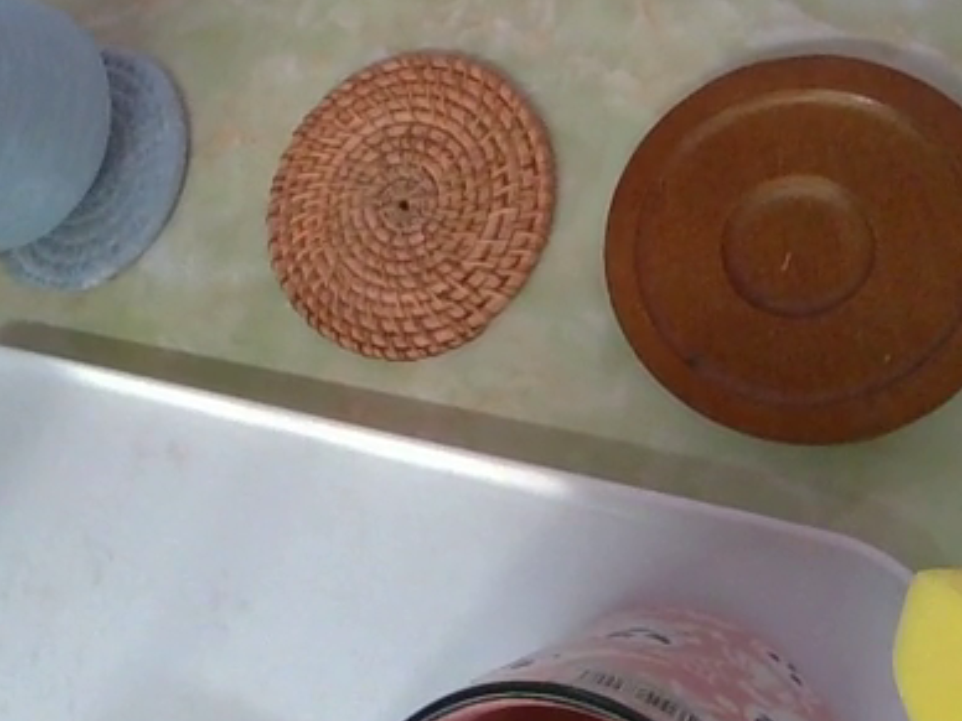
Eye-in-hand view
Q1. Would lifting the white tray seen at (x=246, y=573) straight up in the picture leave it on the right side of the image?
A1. no

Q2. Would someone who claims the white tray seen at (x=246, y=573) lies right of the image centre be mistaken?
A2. yes

